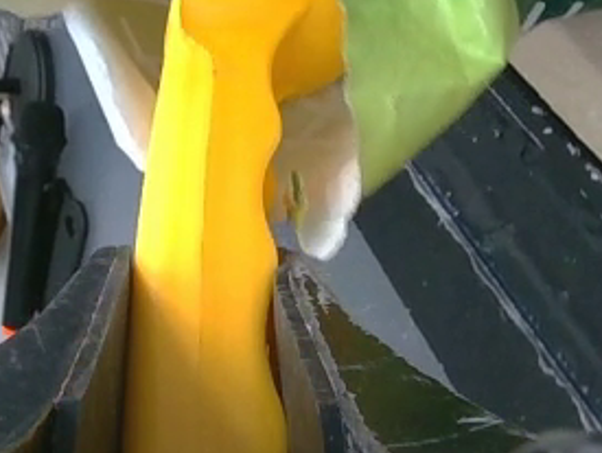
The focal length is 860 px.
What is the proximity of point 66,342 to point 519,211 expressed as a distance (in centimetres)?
25.9

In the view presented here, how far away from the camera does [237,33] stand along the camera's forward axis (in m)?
0.156

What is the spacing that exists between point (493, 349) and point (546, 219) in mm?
56

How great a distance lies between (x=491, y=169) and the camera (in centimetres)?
34.4

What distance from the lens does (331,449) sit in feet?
0.245

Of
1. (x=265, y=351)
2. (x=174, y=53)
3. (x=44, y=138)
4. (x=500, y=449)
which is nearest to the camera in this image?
(x=500, y=449)

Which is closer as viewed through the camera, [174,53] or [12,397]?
[12,397]

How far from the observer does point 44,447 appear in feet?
0.222

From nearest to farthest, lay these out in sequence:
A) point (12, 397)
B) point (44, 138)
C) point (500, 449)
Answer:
point (500, 449)
point (12, 397)
point (44, 138)

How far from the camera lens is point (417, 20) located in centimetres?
13.4

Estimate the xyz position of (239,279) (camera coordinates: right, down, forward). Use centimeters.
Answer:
(-0.9, 0.7, 12.5)

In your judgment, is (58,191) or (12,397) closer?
(12,397)

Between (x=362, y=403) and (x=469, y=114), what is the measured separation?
0.283 meters

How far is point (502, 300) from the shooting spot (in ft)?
1.116

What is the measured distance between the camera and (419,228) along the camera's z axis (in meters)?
0.376

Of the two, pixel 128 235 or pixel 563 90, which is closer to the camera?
pixel 563 90

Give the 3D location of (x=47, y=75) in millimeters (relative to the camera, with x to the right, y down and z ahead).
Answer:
(-236, -140, 776)

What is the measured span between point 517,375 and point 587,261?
0.053 meters

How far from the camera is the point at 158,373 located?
115 millimetres

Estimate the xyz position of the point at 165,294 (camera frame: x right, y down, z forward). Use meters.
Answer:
(-0.019, 0.010, 0.123)

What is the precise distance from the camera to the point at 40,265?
79.0cm

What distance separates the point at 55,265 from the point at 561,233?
21.79 inches

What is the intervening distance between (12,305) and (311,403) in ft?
2.564
